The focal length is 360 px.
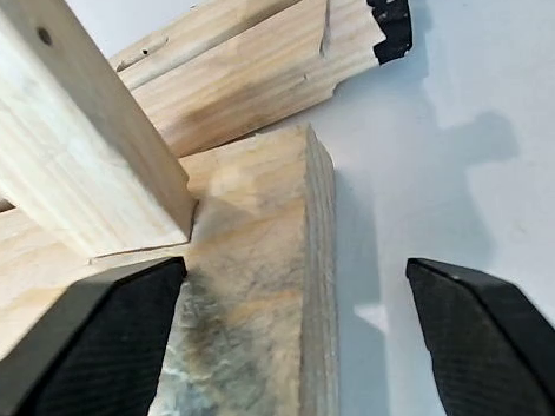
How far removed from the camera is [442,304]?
0.244ft

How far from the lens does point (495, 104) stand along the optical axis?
0.13m

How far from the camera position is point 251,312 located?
9.0cm

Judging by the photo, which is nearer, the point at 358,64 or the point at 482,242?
the point at 482,242

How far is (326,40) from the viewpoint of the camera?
149 mm

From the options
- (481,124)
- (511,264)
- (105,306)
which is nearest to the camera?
(105,306)

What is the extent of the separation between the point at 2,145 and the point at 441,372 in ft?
0.39

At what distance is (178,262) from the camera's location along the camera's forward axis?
96 millimetres

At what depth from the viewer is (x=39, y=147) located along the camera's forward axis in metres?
0.10

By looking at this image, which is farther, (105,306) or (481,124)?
(481,124)

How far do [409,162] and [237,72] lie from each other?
0.08 metres

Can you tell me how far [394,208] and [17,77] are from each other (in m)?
0.11

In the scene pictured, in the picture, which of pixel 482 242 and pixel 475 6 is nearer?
pixel 482 242

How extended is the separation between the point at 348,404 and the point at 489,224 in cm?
7.0

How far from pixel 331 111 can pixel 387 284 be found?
0.08 m

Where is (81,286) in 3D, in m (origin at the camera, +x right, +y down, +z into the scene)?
(-0.039, 0.016, 0.072)

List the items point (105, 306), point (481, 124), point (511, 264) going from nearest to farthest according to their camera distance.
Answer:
point (105, 306), point (511, 264), point (481, 124)

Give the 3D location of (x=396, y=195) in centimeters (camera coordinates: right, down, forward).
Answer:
(4.2, -0.4, 12.7)

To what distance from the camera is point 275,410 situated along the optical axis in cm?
7.5

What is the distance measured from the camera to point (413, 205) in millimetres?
122

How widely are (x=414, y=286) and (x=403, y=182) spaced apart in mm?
54

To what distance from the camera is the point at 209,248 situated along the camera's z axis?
0.11 meters

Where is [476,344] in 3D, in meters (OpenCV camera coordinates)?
(0.037, 0.025, 0.062)
